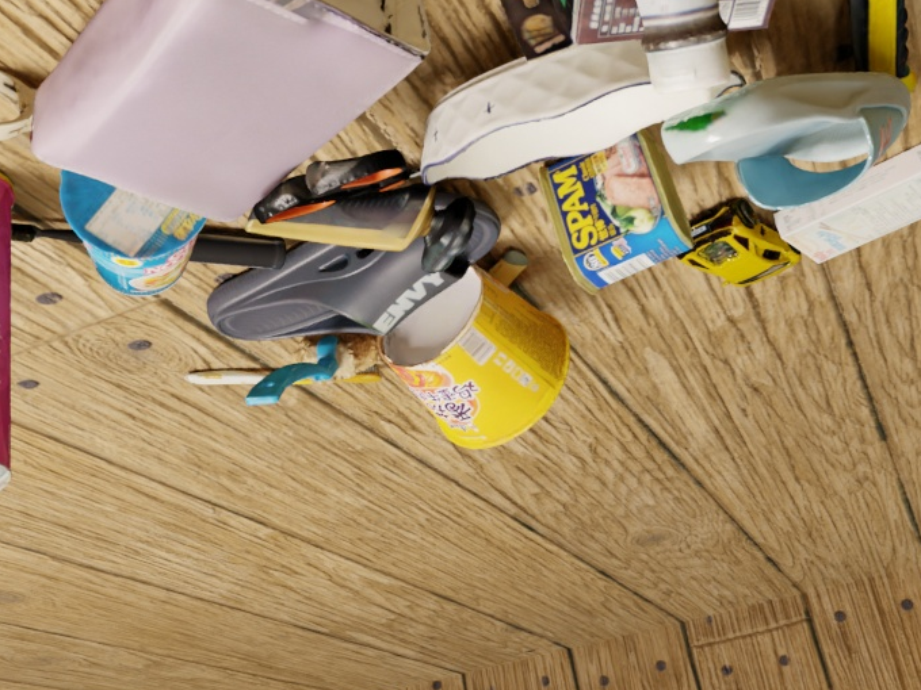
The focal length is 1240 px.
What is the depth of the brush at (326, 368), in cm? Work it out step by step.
Edge pixels: (249, 390), (380, 359)
Physical size parallel to the image plane ≈ 11.0 cm
Size in pixels = √((380 - 249)² + (390 - 359)²) = 135 px
Distance = focal length · physical size / size in pixels = 1240 · 11.0 / 135 = 101.0 cm
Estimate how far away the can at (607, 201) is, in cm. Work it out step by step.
Edge pixels: (594, 153), (640, 272)
Physical size parallel to the image plane ≈ 9.3 cm
Size in pixels = √((640 - 594)² + (272 - 153)²) = 128 px
Distance = focal length · physical size / size in pixels = 1240 · 9.3 / 128 = 90.1 cm
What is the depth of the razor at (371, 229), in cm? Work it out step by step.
Edge pixels: (253, 219), (456, 262)
Physical size parallel to the image plane ≈ 15.0 cm
Size in pixels = √((456 - 253)² + (262 - 219)²) = 208 px
Distance = focal length · physical size / size in pixels = 1240 · 15.0 / 208 = 89.4 cm
